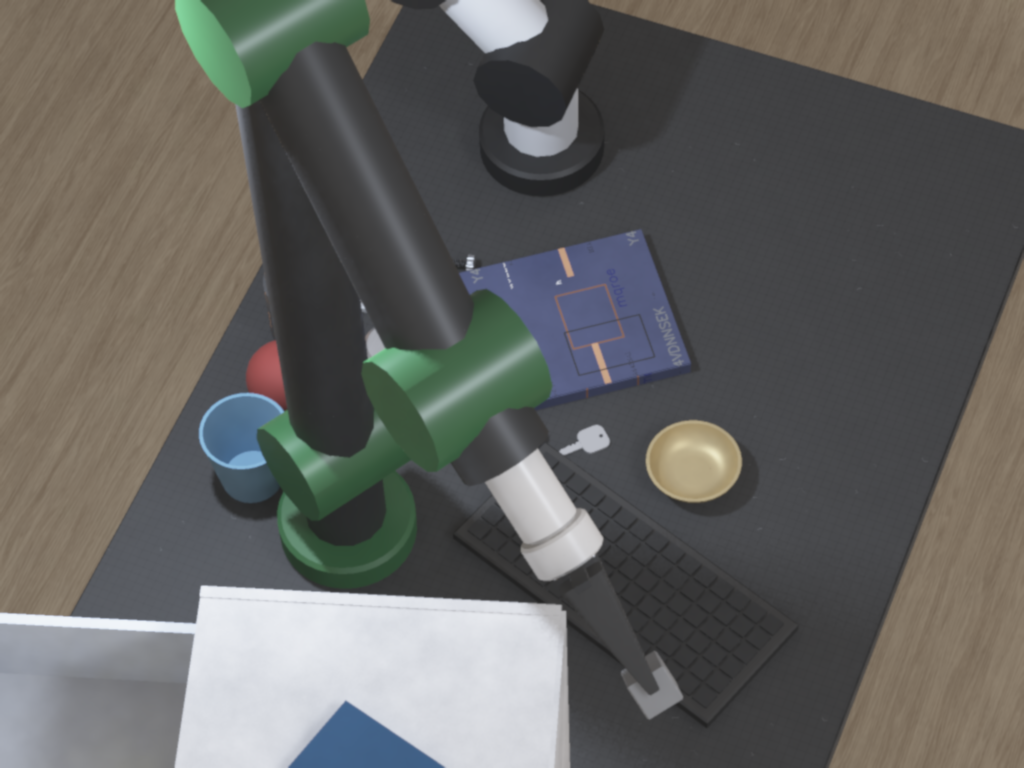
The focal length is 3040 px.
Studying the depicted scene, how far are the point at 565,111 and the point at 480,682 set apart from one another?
0.854m

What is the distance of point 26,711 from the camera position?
2316mm

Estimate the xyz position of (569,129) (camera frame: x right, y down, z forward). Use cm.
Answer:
(5.6, -25.0, 298.4)

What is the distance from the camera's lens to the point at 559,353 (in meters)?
2.893

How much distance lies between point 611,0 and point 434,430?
2.037 m

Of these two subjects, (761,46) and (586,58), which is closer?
(586,58)

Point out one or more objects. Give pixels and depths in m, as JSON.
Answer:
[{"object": "key", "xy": [589, 441], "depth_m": 2.853}, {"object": "keyboard", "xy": [652, 590], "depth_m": 2.751}]

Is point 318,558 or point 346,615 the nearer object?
point 346,615

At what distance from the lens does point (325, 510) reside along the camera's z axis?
2652 mm

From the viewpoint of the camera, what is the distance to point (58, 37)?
162.81 inches

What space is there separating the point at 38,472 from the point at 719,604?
1.278 metres

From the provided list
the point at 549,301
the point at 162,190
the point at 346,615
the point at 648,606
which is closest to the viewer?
the point at 346,615

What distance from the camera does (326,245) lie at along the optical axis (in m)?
2.383

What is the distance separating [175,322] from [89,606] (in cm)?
113.5

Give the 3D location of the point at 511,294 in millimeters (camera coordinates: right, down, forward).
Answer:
(0, -86, 2932)

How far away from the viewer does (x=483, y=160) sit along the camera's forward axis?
9.931 feet

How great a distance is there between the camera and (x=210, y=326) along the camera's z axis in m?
3.867

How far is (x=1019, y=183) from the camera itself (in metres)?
3.007
